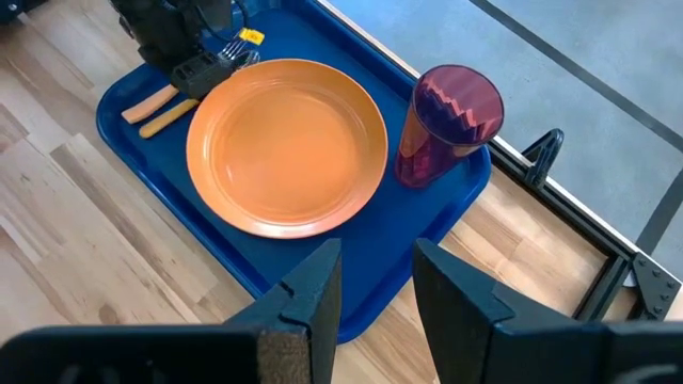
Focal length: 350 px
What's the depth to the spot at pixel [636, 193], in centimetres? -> 152.8 centimetres.
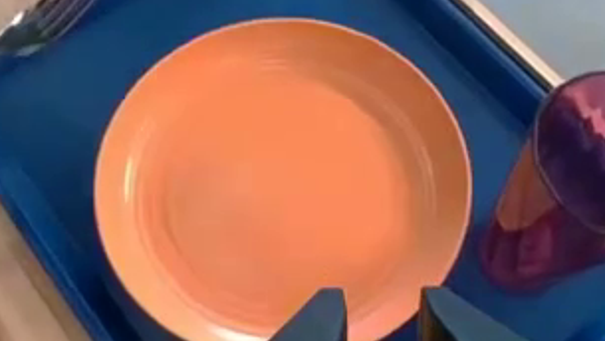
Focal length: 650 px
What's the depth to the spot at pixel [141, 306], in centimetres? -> 39.0 centimetres.
